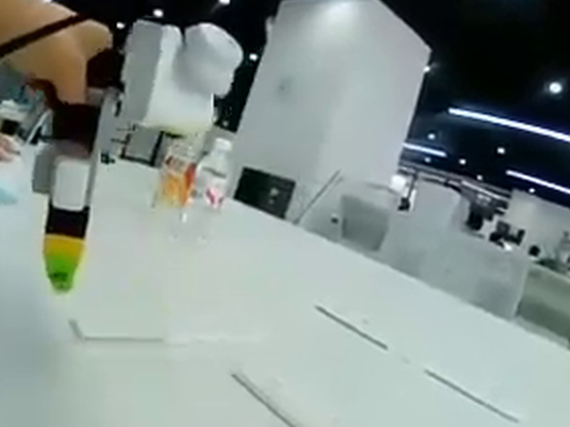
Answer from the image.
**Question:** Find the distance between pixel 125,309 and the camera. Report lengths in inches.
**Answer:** 13.5 in

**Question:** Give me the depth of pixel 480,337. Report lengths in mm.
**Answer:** 636 mm

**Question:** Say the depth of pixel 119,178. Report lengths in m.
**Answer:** 1.107 m

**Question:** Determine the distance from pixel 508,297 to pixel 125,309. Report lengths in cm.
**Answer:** 110.2 cm

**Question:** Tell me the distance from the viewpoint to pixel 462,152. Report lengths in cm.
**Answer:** 499.7 cm

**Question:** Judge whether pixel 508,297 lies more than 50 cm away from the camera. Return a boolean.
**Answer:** true

